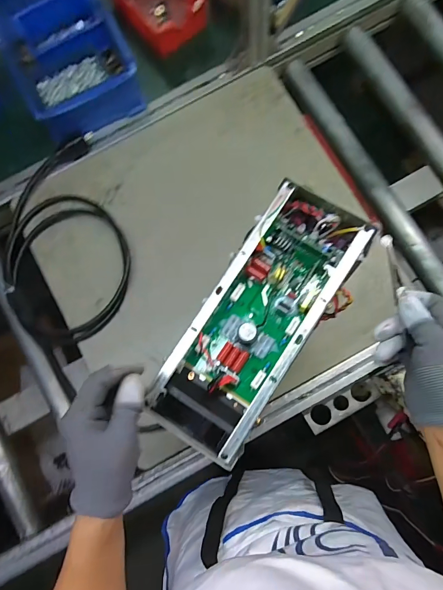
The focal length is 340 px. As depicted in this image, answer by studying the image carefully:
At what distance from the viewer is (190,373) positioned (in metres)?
0.432

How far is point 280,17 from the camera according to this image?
2.678 feet

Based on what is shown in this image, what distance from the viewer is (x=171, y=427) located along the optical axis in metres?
0.388

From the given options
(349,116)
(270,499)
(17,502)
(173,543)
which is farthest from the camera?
(349,116)

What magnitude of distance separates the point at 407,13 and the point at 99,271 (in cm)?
87.9

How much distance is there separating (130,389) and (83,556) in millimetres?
147

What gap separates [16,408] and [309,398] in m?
0.761

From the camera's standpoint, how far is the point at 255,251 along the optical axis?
1.416ft

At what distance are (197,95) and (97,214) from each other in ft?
1.082

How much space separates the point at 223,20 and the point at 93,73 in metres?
0.305

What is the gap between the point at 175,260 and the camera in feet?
2.243

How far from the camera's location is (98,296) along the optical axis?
67.6 centimetres

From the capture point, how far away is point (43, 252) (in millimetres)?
705

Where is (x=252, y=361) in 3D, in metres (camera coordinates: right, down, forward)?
(0.039, 0.087, 0.423)

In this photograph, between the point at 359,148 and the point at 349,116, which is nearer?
the point at 359,148

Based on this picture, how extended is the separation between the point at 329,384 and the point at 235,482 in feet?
0.815

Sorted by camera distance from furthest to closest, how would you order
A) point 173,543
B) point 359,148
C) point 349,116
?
point 349,116, point 359,148, point 173,543

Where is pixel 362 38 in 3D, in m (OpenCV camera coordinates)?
(0.300, -0.529, 0.818)

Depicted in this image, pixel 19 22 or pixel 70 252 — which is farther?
pixel 19 22

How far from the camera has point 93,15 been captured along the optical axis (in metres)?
0.790

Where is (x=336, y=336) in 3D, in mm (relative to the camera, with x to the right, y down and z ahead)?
(259, 99, 756)

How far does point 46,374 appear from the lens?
668 mm

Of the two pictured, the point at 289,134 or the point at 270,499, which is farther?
the point at 289,134
